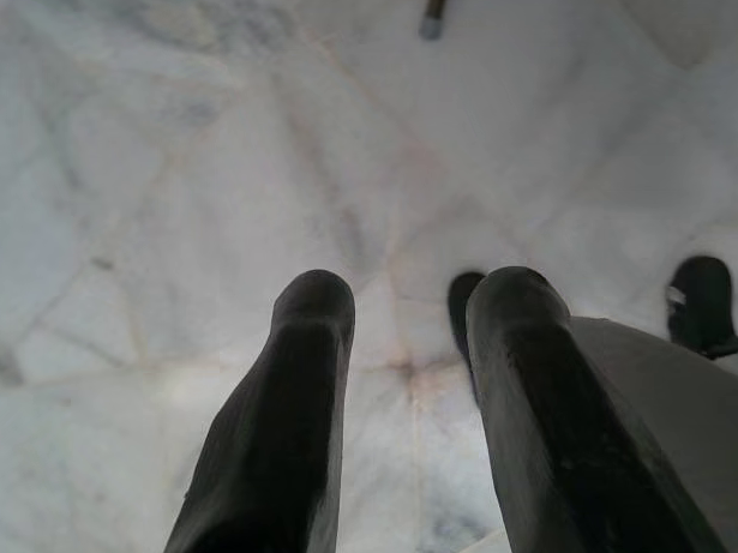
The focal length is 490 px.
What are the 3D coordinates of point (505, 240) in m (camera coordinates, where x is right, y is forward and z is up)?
(0.164, 0.584, 0.043)

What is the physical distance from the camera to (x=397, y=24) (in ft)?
1.853

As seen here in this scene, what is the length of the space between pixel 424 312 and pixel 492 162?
19.8 centimetres

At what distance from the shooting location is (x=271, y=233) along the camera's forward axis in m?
0.610

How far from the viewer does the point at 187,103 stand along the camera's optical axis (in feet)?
1.979

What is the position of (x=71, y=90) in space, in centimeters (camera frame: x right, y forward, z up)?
(-37.7, 61.8, 23.6)

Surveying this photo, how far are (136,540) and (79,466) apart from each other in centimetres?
12.9

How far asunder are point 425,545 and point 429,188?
0.458 metres

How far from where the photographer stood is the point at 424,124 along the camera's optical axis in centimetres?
57.6

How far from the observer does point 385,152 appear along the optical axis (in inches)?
23.04

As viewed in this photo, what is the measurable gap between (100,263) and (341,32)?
423 mm

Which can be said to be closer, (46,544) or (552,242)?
(552,242)

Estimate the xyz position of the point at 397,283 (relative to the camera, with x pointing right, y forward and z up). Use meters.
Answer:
(0.035, 0.602, -0.009)

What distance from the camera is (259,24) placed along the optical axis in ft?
1.911

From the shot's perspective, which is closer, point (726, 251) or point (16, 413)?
point (726, 251)

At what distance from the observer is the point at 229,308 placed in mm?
627

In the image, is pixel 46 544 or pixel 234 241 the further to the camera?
pixel 46 544

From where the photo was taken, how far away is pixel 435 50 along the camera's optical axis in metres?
0.564

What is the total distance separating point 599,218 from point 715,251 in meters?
0.140

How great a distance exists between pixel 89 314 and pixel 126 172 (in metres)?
0.196

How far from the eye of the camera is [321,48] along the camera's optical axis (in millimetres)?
578
